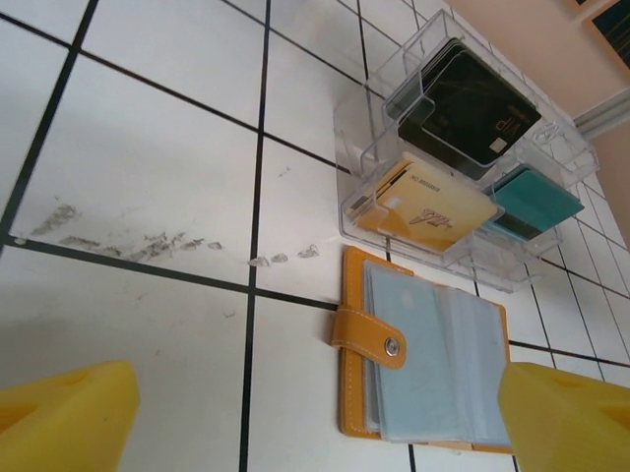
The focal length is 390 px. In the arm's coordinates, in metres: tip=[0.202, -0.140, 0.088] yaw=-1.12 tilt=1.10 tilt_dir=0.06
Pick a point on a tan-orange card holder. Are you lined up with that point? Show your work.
Tan-orange card holder: pixel (359, 334)
Going straight down, the gripper lands at: (190, 406)
Error right in the picture ≈ 0.073 m
Error up in the picture ≈ 0.037 m
Picture right, in the arm's axes = (cos(yaw), sin(yaw)) = (cos(-1.12), sin(-1.12)) = (0.436, -0.900)
Picture up, in the arm's axes = (-sin(yaw), cos(yaw)) = (0.900, 0.436)
Move = error right × picture right + error up × picture up = 0.073 × (0.436, -0.900) + 0.037 × (0.900, 0.436) = (0.065, -0.050) m
Target = tip + move = (0.202, -0.140) + (0.065, -0.050) = (0.267, -0.190) m
Length of the move = √(0.065² + (-0.050)²) = 0.082 m
Lined up (within 0.02 m)? 0.082 ≥ 0.02, so no
